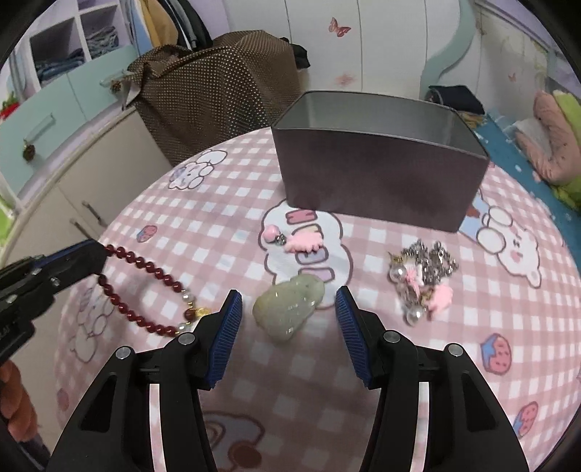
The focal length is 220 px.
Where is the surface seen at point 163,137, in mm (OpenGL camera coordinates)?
(-507, 432, -762)

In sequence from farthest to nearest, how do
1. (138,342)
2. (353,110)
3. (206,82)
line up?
(206,82) → (353,110) → (138,342)

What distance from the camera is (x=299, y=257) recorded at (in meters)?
0.151

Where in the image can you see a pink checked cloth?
[490,254]

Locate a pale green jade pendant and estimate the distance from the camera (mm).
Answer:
(289, 307), 123 mm

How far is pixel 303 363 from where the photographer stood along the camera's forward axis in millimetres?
108

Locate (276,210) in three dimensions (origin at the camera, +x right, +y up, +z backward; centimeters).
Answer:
(-0.8, 2.6, -18.2)

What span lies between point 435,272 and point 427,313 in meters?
0.029

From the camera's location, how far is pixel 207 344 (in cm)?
7.6

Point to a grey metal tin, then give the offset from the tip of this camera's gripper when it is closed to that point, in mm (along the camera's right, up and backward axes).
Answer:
[378, 171], offset (56, 80, 2)

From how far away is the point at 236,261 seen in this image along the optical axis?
0.156 meters

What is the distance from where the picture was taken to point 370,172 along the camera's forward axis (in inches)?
5.10

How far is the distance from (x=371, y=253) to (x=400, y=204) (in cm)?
4.1

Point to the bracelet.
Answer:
(145,287)

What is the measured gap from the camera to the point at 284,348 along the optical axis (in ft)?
0.375

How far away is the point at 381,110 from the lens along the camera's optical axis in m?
0.169

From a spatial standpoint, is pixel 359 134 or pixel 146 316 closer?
pixel 359 134

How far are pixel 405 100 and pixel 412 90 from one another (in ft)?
4.467

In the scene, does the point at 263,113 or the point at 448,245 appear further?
the point at 263,113

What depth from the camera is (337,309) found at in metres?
0.117

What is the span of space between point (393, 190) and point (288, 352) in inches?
4.69
